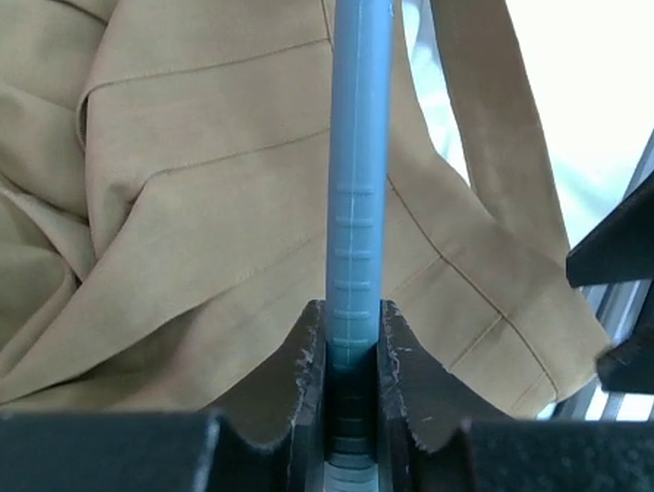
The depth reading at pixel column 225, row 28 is 25.6 cm.
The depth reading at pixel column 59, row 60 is 25.6 cm.
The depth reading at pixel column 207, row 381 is 21.0 cm.
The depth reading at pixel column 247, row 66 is 26.0 cm.
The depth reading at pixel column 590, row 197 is 36.7 cm.
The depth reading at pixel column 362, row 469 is 11.6 cm.
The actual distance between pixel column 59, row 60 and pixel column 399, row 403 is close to 23.8 cm.
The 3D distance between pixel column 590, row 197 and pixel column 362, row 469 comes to 31.0 cm.
